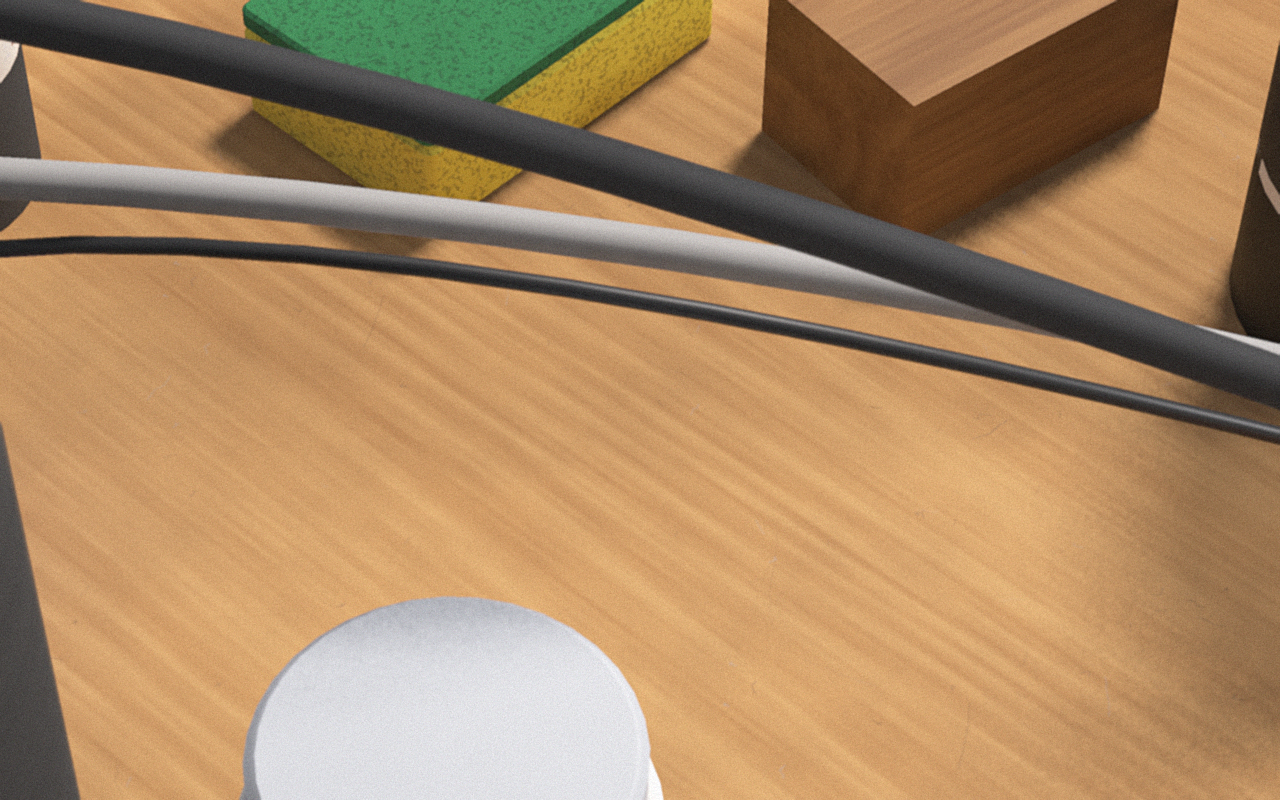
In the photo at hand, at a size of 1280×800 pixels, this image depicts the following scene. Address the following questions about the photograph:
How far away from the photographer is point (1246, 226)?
0.691 metres

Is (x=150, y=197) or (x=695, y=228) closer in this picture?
(x=150, y=197)

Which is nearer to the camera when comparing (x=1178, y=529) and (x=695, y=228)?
(x=1178, y=529)

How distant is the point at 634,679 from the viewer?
0.632 meters

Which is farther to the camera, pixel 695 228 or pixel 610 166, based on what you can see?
pixel 695 228

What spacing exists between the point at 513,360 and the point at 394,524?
0.177ft

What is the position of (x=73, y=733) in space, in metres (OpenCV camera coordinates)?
(-0.114, 0.067, 0.621)

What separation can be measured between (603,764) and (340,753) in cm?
4.1

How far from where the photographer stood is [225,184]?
0.516 metres

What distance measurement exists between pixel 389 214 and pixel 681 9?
0.244 m

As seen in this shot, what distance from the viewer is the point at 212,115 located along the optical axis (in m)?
0.745

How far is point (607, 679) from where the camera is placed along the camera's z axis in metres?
0.484

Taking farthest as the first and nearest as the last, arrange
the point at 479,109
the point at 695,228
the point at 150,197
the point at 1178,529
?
the point at 695,228 > the point at 1178,529 > the point at 150,197 > the point at 479,109

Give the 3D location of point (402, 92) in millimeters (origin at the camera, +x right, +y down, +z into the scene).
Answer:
(-36, -47, 465)

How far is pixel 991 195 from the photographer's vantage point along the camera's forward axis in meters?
0.727

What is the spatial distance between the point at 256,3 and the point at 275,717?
28.5 centimetres

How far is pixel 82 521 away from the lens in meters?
0.658

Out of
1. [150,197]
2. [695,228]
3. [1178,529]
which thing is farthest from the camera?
[695,228]

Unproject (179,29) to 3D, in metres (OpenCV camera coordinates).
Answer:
(-0.070, -0.056, 0.465)

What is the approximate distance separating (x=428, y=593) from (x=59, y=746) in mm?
256

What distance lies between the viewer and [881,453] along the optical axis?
674 mm

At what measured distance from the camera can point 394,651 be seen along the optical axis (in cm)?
48.7

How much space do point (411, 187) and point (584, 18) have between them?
0.057m
